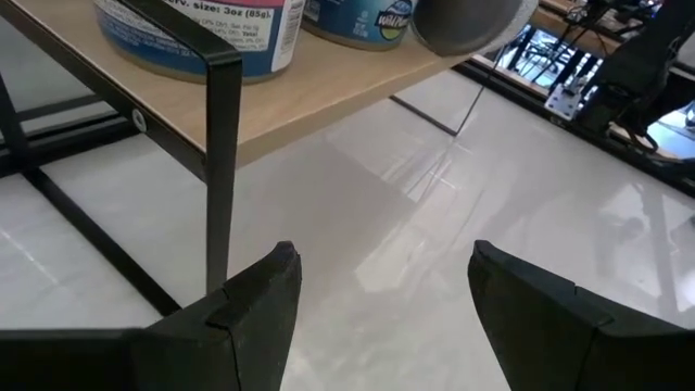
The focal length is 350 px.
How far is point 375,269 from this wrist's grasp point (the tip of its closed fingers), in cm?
19.5

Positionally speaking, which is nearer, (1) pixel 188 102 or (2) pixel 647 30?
(1) pixel 188 102

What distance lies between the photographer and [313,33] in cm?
21.0

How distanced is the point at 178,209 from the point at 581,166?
0.58 metres

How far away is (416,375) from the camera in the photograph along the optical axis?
24.4 centimetres

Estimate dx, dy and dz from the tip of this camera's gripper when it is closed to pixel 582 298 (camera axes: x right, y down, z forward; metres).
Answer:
(0.035, 0.000, -0.042)

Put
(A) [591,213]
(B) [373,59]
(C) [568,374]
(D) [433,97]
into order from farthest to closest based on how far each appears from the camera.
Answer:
(D) [433,97] → (A) [591,213] → (B) [373,59] → (C) [568,374]

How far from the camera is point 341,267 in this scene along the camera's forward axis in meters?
0.29

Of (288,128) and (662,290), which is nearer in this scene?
(288,128)

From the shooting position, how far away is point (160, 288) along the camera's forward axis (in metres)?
0.24

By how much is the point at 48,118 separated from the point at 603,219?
2.046ft

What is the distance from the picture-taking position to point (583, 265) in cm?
38.0

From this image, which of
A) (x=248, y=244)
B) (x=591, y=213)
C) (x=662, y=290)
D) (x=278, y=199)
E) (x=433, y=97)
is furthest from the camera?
(x=433, y=97)

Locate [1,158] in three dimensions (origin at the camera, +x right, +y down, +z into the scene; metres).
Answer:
(-0.264, -0.031, 0.264)

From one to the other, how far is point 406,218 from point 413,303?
96 mm

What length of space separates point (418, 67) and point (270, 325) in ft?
0.63

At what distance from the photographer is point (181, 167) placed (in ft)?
1.07

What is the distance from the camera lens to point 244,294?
7.1cm

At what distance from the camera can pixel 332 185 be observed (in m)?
0.36

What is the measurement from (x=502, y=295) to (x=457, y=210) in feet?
1.04

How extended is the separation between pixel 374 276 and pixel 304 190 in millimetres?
111

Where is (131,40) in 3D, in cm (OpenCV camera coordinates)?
(-8.3, -6.0, 13.2)

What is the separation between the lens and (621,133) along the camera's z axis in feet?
2.08

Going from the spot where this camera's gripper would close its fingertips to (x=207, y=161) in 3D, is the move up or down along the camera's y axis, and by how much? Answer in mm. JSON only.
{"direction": "up", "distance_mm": 31}

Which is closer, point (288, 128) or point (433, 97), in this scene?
point (288, 128)

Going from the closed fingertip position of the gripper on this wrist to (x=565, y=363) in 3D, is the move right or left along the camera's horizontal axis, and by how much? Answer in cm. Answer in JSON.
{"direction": "right", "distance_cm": 2.9}

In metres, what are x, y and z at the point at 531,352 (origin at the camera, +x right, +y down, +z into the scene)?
(0.038, 0.033, 0.074)
